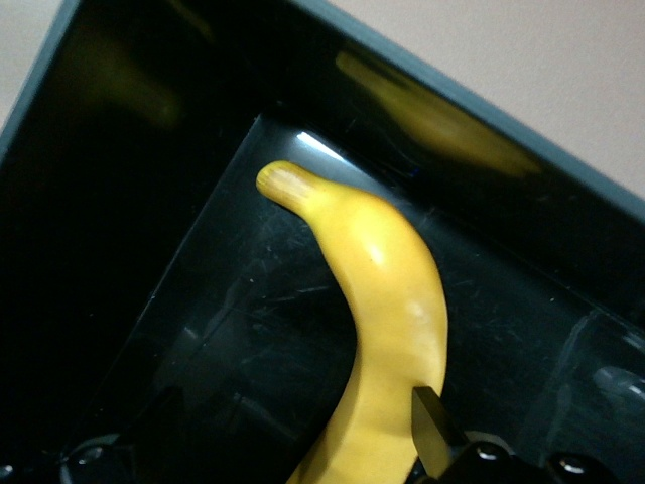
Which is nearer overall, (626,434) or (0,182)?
(0,182)

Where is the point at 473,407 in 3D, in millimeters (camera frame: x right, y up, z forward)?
(67, -74, 177)

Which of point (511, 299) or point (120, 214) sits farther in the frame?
point (511, 299)

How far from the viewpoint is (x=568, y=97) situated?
0.537 ft

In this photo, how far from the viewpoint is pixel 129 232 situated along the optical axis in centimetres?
14.6

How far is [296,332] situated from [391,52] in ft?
0.441

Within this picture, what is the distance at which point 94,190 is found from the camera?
4.59 inches

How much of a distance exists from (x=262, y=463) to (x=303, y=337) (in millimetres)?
68

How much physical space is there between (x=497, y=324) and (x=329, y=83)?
12.6 cm

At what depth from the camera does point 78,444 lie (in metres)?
0.202

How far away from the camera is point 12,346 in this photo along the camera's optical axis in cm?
12.6

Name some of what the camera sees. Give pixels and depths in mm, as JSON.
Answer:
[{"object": "banana", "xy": [388, 292], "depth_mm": 148}]

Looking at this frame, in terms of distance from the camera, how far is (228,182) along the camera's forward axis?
0.595 feet

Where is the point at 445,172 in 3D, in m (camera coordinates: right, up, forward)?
(0.039, 0.024, 0.126)

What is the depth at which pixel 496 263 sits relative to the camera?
17.0 centimetres

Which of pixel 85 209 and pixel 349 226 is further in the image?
pixel 349 226

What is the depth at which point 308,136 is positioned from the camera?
0.174 meters

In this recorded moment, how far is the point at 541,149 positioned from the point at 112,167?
0.380 feet
